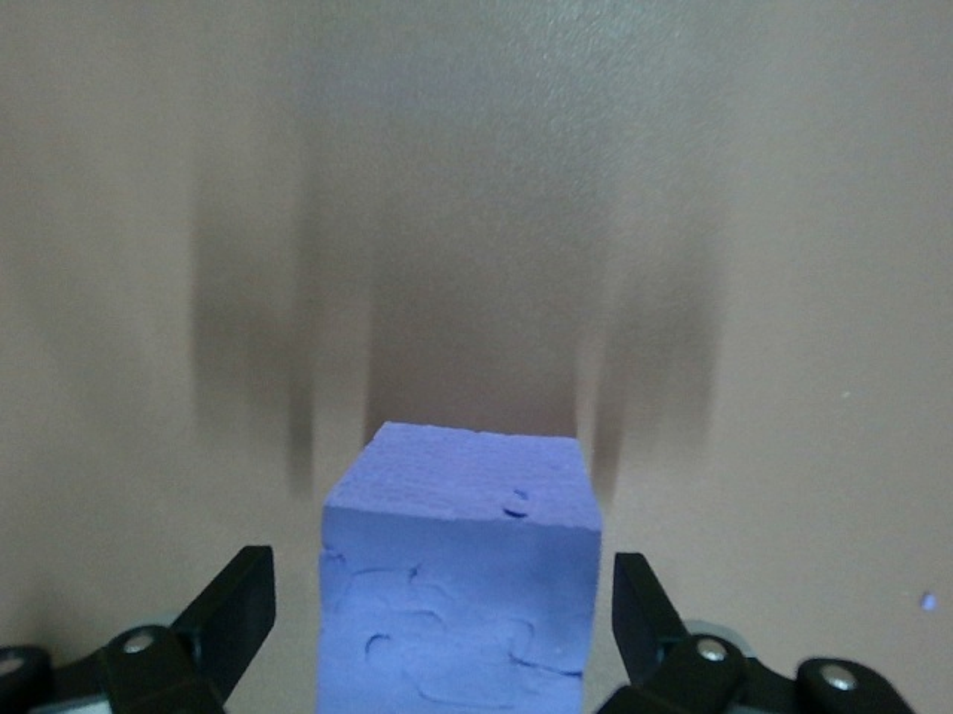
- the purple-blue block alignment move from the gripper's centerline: 0.007 m to the right, then 0.031 m up
